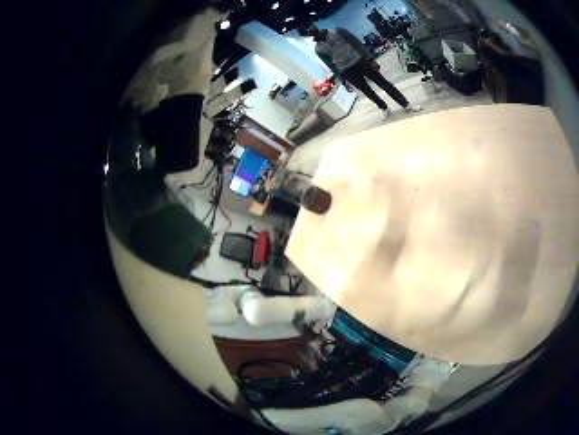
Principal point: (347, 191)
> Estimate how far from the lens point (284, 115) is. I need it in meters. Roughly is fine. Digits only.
4.0
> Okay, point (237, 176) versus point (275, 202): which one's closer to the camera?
point (237, 176)
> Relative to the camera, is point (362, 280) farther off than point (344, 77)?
No
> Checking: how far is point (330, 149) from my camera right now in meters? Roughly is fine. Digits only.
0.9
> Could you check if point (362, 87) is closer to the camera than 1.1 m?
No
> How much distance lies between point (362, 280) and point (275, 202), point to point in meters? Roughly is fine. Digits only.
2.1
